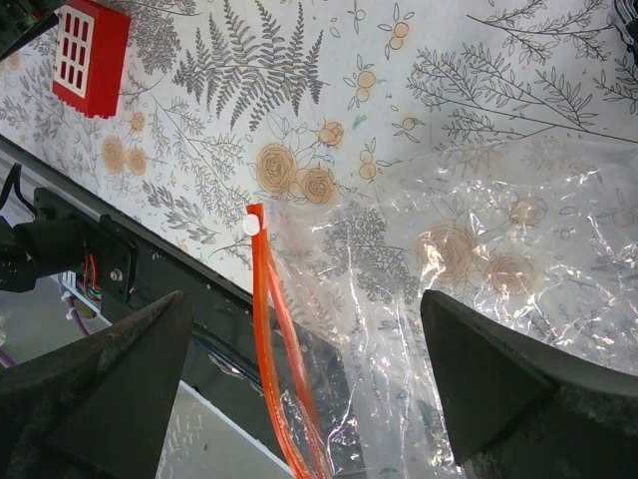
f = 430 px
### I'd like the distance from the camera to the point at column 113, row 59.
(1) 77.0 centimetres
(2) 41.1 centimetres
(2) 41.1 centimetres

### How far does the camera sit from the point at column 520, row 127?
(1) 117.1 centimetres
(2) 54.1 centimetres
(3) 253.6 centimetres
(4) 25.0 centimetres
(4) 25.0 centimetres

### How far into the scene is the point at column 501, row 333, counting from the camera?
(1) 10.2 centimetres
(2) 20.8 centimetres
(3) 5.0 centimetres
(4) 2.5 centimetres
(1) 10.2 centimetres

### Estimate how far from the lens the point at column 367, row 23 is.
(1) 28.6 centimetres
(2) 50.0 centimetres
(1) 28.6 centimetres

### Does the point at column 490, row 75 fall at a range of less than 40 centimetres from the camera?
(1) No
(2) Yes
(2) Yes

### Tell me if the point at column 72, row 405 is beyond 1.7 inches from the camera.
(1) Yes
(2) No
(1) Yes

